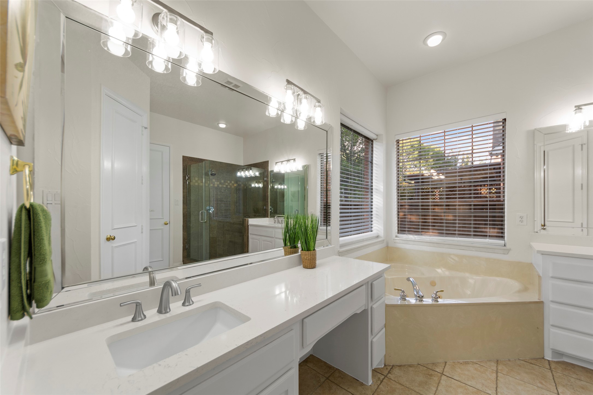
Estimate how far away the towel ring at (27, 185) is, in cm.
59.1
